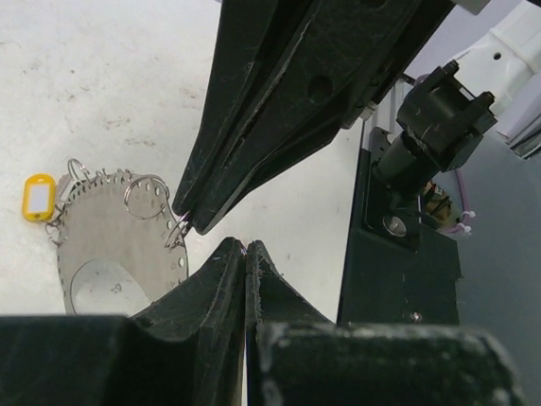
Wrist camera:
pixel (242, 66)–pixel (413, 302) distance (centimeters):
34.3
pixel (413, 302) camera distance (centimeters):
40.8
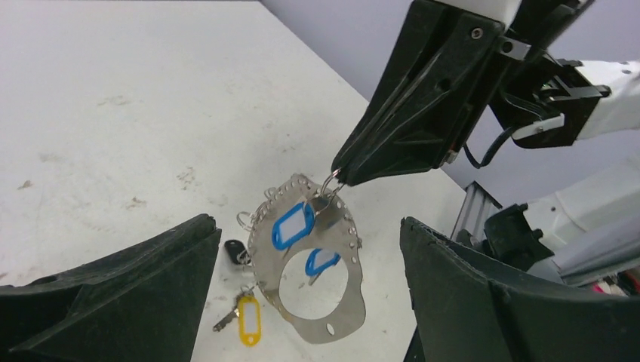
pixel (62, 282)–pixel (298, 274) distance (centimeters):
34.5
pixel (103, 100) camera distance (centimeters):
41.2
